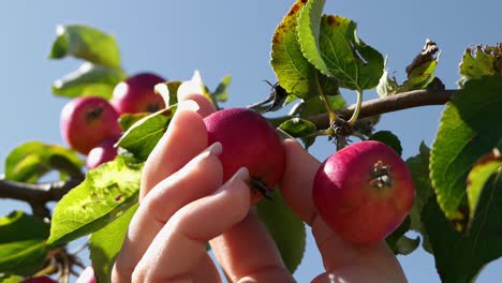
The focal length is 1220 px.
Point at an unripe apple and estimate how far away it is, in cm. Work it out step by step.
Location: (364, 192)
Endpoints: (338, 234), (390, 148)
Apparent span = √((390 − 338)² + (234 − 148)²) = 100 px
True span ≈ 3.9 cm
Distance from the camera = focal length × true span / apparent span = 1220 × 3.9 / 100 = 47.6 cm
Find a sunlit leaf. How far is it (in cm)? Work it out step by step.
Location: (97, 200)
Endpoints: (48, 241), (141, 163)
Apparent span = √((141 − 48)² + (241 − 163)²) = 121 px
True span ≈ 5.6 cm
Distance from the camera = focal length × true span / apparent span = 1220 × 5.6 / 121 = 56.5 cm
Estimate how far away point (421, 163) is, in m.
0.573
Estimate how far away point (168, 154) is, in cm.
48.7
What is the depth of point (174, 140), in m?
0.486
